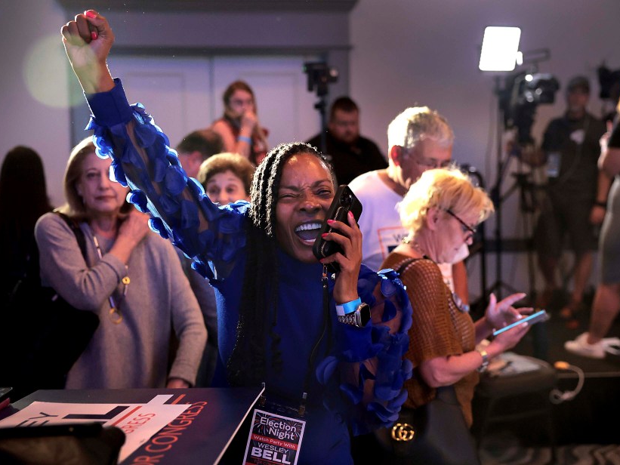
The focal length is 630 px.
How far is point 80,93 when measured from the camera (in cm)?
474

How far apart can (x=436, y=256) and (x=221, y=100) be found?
371 centimetres

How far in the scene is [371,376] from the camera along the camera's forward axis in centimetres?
124

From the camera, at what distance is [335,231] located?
1.18 metres

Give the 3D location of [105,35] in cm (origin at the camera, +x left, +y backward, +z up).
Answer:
(39, -118, 37)

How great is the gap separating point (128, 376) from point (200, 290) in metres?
0.47

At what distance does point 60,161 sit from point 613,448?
4.22m

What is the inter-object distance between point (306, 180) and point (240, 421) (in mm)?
554

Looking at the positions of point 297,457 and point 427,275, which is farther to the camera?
point 427,275

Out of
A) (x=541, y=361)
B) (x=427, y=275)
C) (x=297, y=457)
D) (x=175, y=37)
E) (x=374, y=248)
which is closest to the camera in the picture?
(x=297, y=457)

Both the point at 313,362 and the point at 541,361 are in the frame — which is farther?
the point at 541,361

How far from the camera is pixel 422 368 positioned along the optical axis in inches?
65.3

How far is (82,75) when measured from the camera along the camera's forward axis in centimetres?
115

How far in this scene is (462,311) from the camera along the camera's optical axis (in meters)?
1.80

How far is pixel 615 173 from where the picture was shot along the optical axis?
3.84 meters

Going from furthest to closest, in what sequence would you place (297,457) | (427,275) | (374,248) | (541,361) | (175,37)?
(175,37) → (541,361) → (374,248) → (427,275) → (297,457)

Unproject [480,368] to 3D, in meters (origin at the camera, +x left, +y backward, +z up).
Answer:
(-0.50, -1.85, -0.40)

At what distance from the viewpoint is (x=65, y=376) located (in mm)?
1781

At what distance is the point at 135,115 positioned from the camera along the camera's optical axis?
1.24 meters

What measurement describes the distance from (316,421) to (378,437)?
436mm

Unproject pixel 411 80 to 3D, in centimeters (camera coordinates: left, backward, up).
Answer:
(-91, -567, 136)

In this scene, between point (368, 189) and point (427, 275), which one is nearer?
point (427, 275)

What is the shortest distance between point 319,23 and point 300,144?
4.24 m
